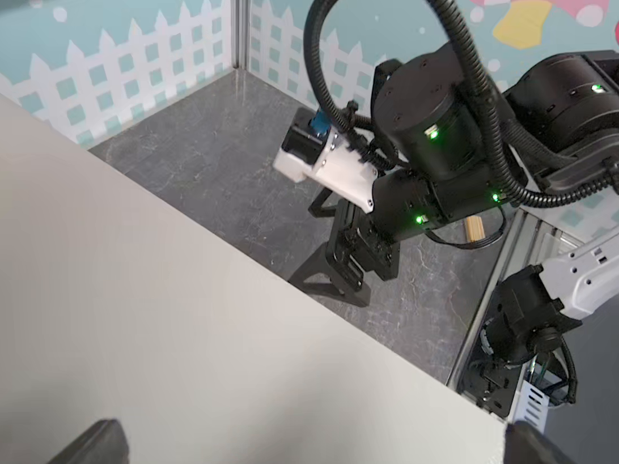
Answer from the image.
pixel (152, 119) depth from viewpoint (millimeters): 767
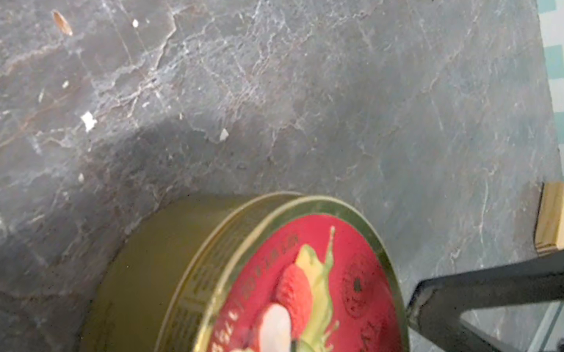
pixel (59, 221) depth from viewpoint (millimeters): 116
